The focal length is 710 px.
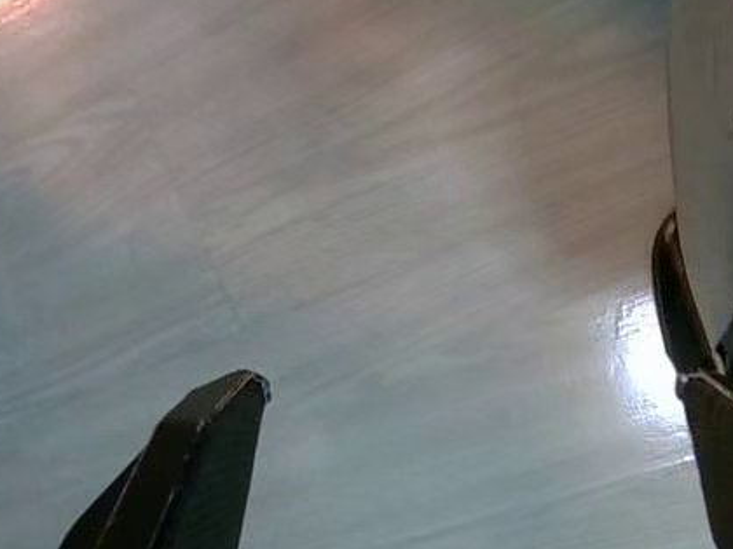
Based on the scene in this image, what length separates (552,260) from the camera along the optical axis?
51.4 cm

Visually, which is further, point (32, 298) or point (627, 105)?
point (32, 298)

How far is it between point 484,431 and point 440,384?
5.4cm

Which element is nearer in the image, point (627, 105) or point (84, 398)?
point (627, 105)

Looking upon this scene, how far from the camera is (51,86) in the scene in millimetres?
555

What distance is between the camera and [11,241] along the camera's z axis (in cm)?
60.5

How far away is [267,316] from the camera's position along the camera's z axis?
571 millimetres

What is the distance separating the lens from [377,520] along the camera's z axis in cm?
61.6

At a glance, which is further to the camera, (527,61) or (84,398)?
(84,398)

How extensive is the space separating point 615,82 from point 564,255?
126 millimetres

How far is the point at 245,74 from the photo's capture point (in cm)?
52.1

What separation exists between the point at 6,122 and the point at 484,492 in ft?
1.58

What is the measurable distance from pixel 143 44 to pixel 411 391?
33.1 cm

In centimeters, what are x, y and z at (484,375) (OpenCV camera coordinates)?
(9.4, 8.0, 55.6)

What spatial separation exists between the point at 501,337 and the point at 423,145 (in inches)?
6.27

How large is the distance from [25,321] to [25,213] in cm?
9.9

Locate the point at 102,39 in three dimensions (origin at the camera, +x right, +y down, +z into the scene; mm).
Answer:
(-193, -173, 537)

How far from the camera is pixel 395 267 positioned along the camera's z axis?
53.7 centimetres

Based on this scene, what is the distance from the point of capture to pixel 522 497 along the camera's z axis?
1.898 feet

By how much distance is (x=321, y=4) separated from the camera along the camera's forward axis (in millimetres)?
494

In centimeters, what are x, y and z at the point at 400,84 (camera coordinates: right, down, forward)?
(2.5, -13.3, 49.8)
